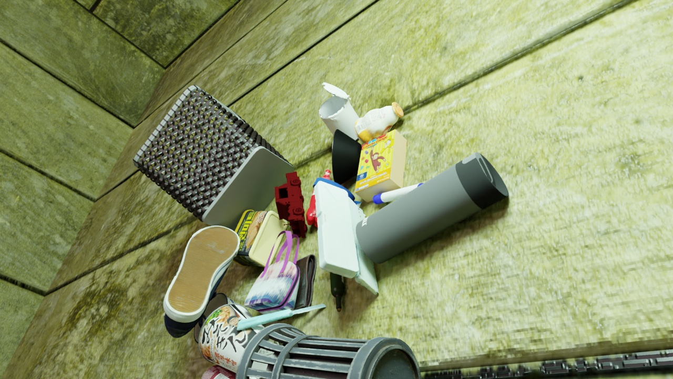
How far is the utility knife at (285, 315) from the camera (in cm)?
89.6
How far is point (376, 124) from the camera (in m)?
1.01
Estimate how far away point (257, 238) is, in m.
1.11
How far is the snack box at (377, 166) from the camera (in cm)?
97.4
